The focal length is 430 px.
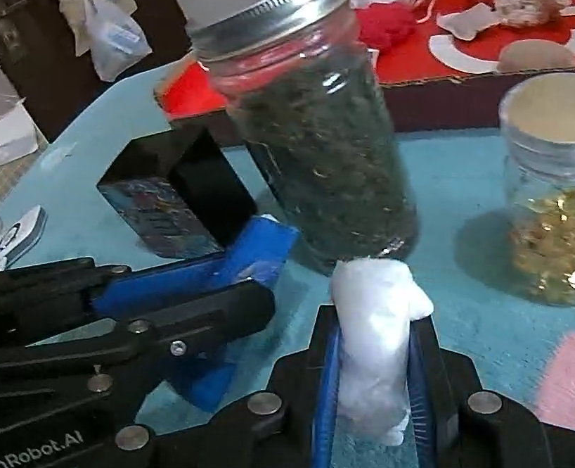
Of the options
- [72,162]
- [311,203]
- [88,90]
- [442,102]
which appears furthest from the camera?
[88,90]

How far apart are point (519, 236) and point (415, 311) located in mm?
62

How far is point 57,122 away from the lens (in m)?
1.27

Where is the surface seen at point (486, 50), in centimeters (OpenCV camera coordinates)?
(14.3, -13.7, 27.7)

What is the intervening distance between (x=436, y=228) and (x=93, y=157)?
0.43 m

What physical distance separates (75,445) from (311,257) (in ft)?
0.50

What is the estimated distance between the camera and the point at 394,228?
0.18 meters

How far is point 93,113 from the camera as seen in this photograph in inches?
25.25

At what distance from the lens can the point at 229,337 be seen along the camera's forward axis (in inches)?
5.49

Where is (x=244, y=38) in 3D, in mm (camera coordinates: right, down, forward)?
(-15, -57, 120)

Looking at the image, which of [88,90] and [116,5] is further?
[88,90]

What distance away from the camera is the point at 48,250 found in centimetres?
36.7

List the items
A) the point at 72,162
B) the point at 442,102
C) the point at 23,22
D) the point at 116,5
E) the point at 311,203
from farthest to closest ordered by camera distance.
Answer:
the point at 116,5 > the point at 23,22 > the point at 72,162 > the point at 442,102 > the point at 311,203

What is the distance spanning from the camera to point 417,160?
23.3 centimetres

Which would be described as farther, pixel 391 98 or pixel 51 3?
pixel 51 3

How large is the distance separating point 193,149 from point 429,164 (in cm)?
12.6

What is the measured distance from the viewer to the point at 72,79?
129.5cm

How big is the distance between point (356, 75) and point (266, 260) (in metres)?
0.07

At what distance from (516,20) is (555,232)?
0.24 m

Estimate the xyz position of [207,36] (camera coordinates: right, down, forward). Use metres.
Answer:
(-0.027, -0.060, 0.125)

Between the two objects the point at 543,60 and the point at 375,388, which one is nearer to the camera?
the point at 375,388

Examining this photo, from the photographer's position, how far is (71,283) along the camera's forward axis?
161mm

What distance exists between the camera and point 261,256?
0.16 metres
